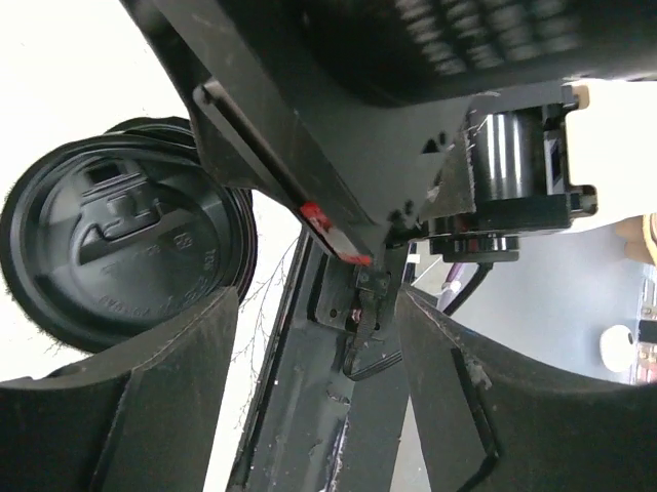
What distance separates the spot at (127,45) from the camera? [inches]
9.0 inches

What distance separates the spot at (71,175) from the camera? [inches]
5.9 inches

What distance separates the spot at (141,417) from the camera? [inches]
2.7 inches

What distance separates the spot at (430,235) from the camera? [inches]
8.0 inches

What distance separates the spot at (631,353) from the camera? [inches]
18.7 inches

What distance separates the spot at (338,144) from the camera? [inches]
2.4 inches

